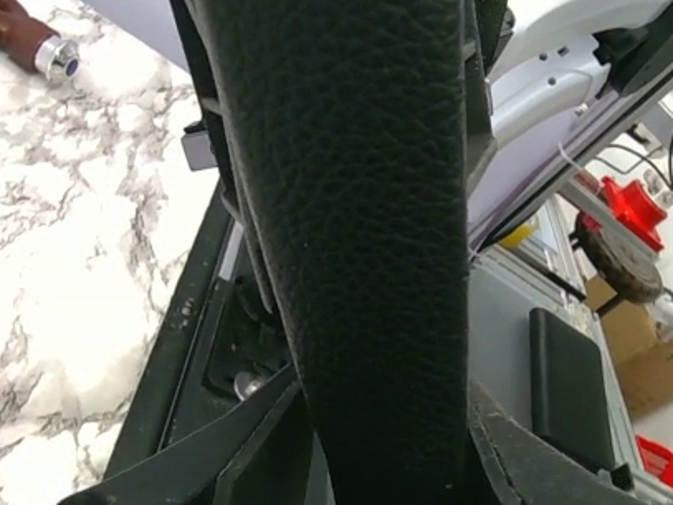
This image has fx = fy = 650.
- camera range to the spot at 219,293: 0.53 m
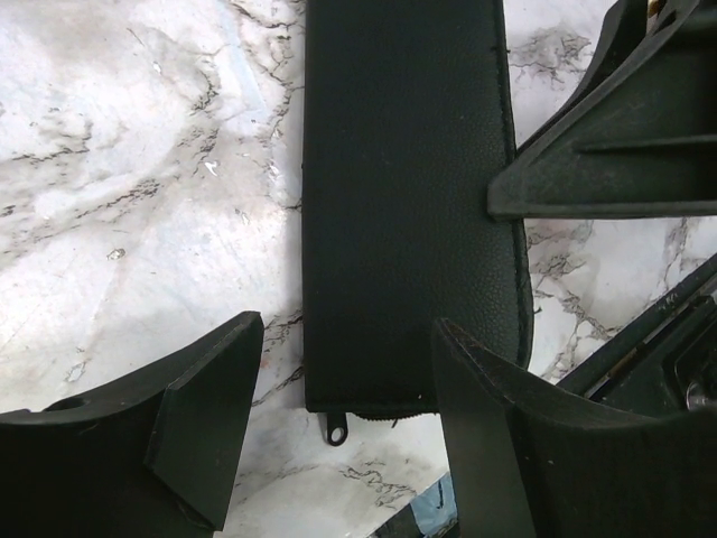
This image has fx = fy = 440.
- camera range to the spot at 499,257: 0.16 m
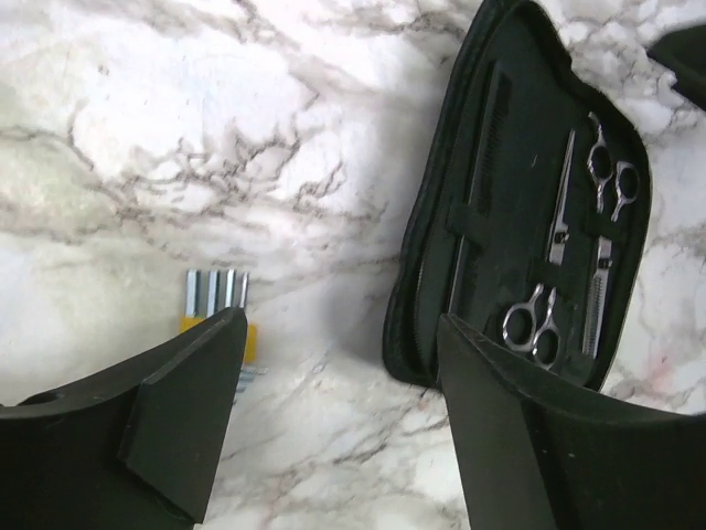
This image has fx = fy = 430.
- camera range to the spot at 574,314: 0.27 m
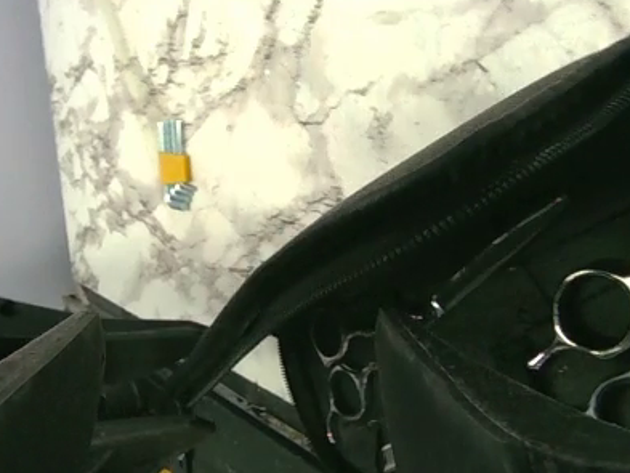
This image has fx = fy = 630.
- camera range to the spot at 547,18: 0.18 m
